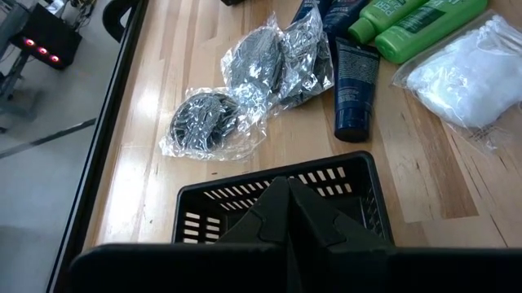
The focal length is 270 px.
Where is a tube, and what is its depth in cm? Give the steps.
Pixel: (357, 63)
Endpoints: (335, 89), (374, 90)
Span in the image = sqrt((374 - 335)^2 + (90 - 89)^2) = 39 px
Physical span: about 3.4 cm
Distance from the camera = focal length * physical span / span in the image = 270 * 3.4 / 39 = 23.5 cm
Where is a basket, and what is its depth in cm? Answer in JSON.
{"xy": [214, 202], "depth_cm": 23.3}
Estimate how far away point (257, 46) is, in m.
0.30
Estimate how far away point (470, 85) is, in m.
0.18
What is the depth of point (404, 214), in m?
0.19
